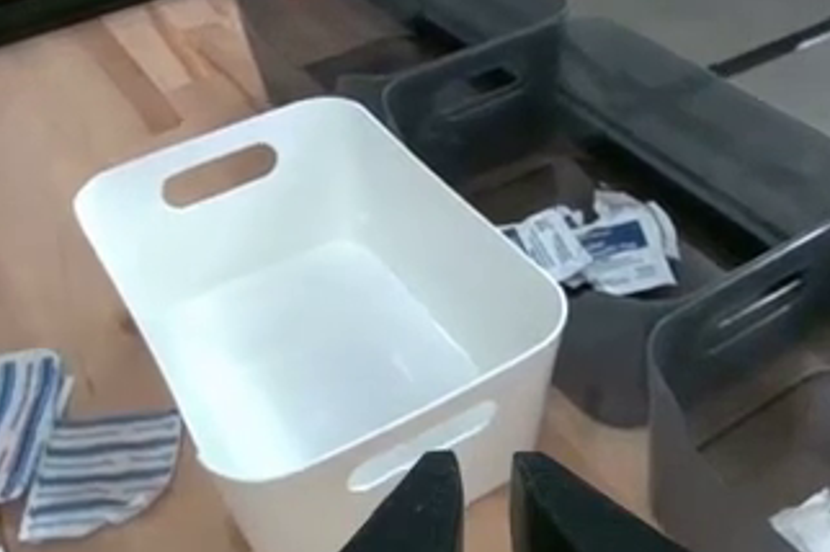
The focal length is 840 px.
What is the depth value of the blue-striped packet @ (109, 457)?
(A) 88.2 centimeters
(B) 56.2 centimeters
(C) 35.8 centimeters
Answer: (C)
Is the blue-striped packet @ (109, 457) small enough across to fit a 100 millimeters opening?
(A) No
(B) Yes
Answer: (B)
